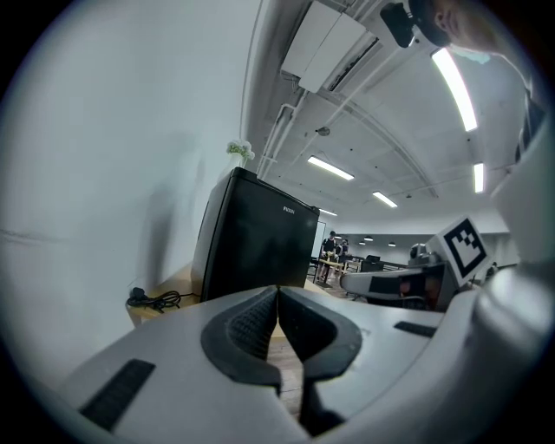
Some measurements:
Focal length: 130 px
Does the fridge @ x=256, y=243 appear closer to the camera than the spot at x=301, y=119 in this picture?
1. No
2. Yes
2.
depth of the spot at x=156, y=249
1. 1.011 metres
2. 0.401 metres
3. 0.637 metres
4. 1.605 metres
2.
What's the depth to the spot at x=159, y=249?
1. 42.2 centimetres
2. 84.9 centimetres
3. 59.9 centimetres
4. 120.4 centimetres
1.
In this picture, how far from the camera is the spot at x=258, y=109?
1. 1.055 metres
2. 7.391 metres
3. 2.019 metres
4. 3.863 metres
3.
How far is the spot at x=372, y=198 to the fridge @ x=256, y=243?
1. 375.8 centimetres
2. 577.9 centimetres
2.
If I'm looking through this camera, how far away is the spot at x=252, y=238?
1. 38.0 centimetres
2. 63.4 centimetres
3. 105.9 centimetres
1.
